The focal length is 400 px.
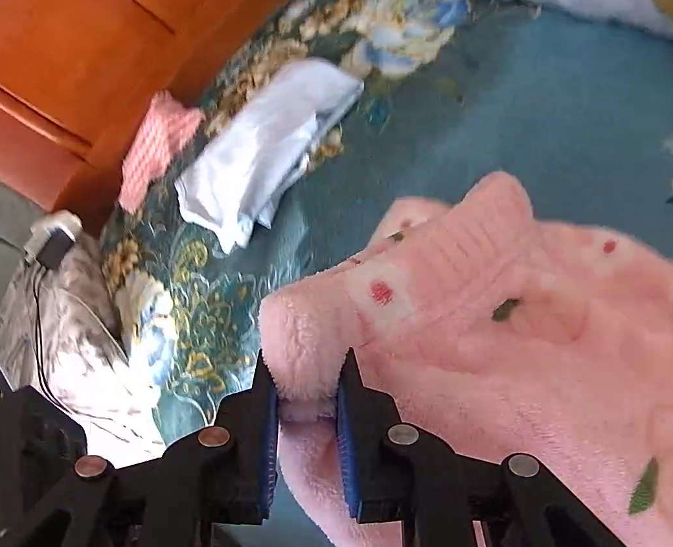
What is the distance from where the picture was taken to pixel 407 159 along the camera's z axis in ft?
1.171

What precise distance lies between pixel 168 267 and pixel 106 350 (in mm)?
141

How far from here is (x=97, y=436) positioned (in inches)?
18.90

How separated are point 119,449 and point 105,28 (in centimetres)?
68.9

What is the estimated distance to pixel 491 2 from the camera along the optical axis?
1.202ft

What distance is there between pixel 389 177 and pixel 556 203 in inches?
6.18

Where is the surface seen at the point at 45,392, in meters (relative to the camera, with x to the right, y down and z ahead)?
(-0.422, 0.182, 0.452)

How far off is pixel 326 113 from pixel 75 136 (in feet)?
1.629

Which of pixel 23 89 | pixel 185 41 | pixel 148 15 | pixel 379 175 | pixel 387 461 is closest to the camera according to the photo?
pixel 387 461

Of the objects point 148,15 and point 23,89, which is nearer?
point 23,89

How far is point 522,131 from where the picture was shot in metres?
0.298

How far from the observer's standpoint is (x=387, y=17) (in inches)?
18.22

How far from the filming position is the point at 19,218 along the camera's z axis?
70.4 cm

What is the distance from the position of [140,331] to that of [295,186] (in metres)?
0.277

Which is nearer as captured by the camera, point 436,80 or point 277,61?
point 436,80

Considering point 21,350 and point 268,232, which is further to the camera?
point 21,350

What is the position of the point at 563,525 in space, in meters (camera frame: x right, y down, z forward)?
(0.044, 0.048, 0.055)

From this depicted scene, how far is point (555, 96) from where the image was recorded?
0.289 metres

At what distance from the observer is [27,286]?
675 mm

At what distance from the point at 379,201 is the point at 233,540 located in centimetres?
34.3

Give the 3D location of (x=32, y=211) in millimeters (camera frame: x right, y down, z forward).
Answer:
(-703, -139, 718)

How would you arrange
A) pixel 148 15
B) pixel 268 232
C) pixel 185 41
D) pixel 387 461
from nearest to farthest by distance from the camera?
pixel 387 461 < pixel 268 232 < pixel 148 15 < pixel 185 41

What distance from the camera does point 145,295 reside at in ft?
1.629
